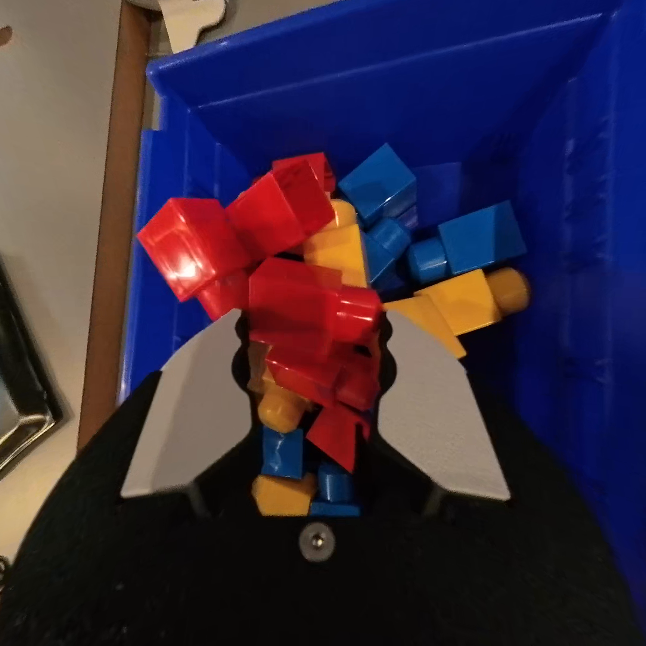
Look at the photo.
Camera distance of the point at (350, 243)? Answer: About 15.9 centimeters.
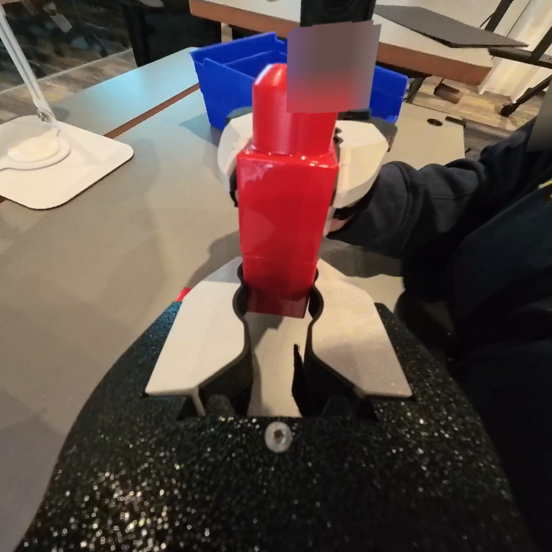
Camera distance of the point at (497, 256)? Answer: About 18.2 centimeters.
